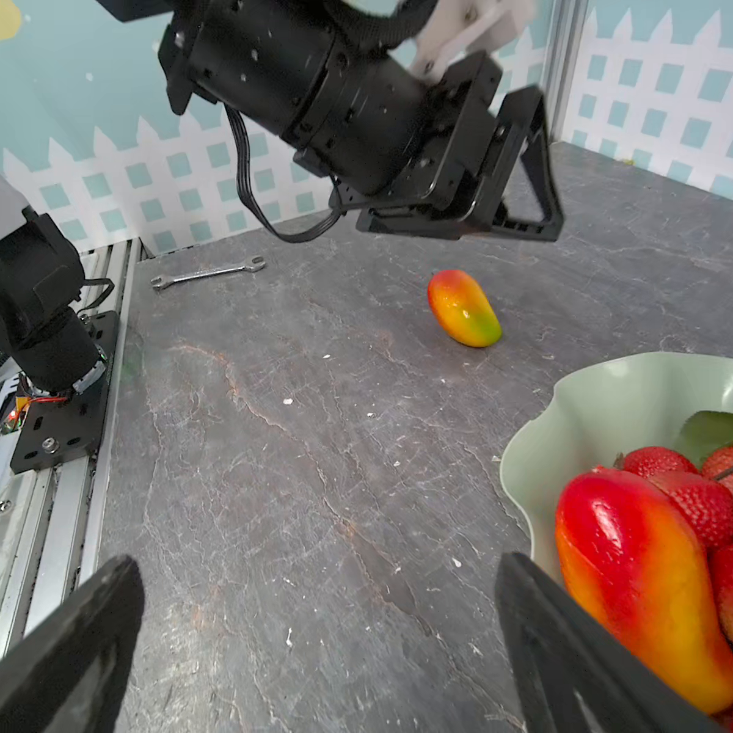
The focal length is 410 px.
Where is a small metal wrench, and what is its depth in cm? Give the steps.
Position in the image: (163, 281)
Opposite edges: (151, 284), (265, 262)
Size in pixels = √((265 − 151)² + (284 − 262)²) = 116 px
Real size ≈ 15.1 cm
Distance = focal length × real size ÷ size in pixels = 410 × 15.1 ÷ 116 = 53.4 cm
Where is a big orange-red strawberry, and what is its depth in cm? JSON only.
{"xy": [700, 497], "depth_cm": 17.5}
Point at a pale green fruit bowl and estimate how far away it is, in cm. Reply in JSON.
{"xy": [623, 405], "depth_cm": 24.7}
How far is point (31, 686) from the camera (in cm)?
6.9
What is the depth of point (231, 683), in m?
0.217
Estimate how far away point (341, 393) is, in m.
0.354
